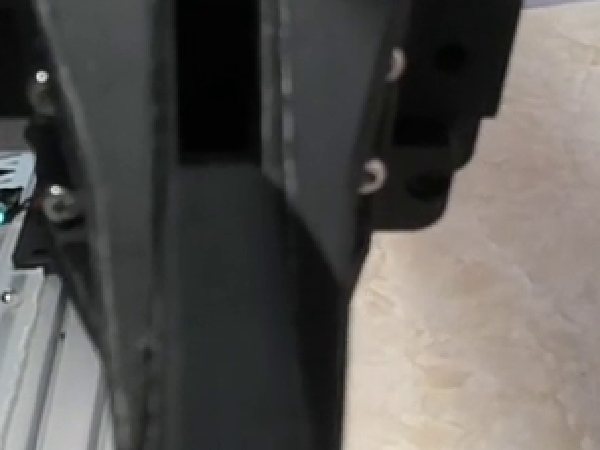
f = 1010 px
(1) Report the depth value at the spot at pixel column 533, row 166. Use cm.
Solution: 58.5 cm
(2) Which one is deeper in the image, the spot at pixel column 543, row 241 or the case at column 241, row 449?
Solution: the spot at pixel column 543, row 241
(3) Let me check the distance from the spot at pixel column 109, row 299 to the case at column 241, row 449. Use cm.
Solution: 3.5 cm
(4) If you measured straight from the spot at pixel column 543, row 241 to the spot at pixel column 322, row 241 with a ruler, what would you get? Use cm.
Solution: 43.5 cm
